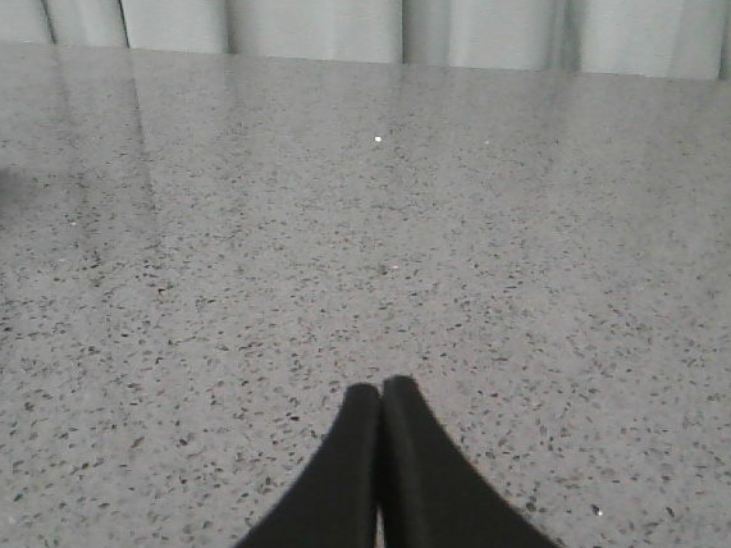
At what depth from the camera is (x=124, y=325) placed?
0.794 ft

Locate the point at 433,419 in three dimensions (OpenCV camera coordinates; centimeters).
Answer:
(1.1, 2.2, 9.7)

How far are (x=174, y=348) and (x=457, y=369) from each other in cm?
10.2

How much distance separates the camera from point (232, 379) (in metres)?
0.217

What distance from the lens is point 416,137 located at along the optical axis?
1.388 ft

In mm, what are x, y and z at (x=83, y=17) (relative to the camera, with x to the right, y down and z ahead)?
(-273, -249, 615)

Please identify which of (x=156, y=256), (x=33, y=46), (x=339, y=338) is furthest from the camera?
(x=33, y=46)

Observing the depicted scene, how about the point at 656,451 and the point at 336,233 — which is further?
the point at 336,233

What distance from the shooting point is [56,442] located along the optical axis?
193 millimetres

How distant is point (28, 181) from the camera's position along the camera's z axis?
0.350 m

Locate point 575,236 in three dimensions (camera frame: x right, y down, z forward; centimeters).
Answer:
(10.4, -1.9, 30.9)

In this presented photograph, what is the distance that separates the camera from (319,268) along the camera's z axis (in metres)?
0.279

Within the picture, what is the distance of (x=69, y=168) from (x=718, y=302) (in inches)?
13.45

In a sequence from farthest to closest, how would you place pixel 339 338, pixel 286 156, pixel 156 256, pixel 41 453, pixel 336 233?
pixel 286 156 → pixel 336 233 → pixel 156 256 → pixel 339 338 → pixel 41 453

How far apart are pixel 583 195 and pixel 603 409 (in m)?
0.174

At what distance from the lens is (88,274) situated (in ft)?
0.893

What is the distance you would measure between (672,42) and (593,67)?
0.068 meters

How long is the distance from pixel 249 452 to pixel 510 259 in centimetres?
15.3

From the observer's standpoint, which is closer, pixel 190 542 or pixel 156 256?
pixel 190 542

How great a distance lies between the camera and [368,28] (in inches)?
22.93

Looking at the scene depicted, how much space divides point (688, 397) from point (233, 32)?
0.532 m

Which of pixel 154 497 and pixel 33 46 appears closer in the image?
pixel 154 497

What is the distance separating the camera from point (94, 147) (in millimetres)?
393
